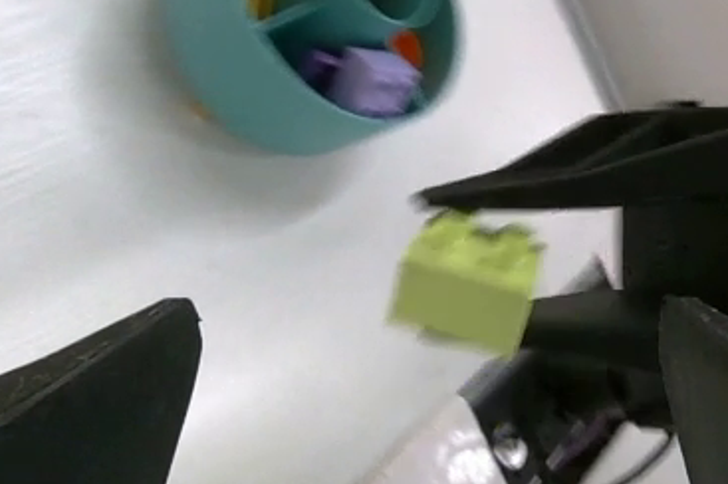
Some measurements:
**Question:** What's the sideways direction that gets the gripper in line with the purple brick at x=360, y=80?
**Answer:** Left.

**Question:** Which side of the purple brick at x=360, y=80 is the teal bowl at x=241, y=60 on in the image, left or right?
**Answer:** Left.

